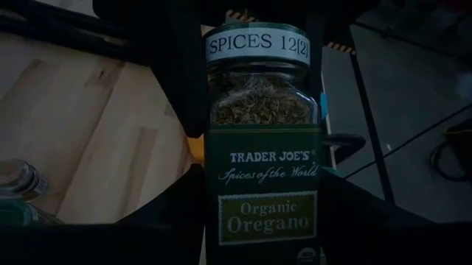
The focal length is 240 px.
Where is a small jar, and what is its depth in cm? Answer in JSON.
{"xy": [258, 51], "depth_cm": 8.3}
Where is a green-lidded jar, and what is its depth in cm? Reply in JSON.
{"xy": [23, 183], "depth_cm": 27.2}
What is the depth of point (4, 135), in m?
0.336
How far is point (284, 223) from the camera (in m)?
0.084
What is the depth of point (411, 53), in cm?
251.3
